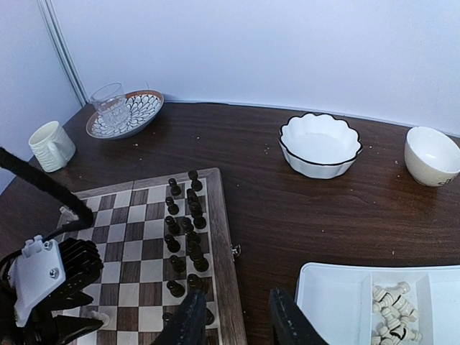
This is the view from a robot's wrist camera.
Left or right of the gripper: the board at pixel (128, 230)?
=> Left.
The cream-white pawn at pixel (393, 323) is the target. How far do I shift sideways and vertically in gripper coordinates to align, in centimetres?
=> Right: 17.6 cm, down: 14.6 cm.
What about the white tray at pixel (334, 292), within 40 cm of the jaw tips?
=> Yes.
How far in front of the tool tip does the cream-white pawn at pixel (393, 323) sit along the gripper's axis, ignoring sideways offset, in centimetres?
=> 4.8 cm.
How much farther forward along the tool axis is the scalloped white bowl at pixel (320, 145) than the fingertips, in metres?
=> 0.340 m.
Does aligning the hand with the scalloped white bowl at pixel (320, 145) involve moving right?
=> Yes.
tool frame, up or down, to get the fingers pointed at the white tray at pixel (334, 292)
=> Down.
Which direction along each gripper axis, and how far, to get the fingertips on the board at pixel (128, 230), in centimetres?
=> Left: 15.0 cm, down: 11.5 cm, forward: 19.1 cm.
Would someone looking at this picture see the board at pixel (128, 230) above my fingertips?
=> Yes.
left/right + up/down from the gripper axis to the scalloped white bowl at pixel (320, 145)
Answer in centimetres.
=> Right: 15.3 cm, down: 3.9 cm.
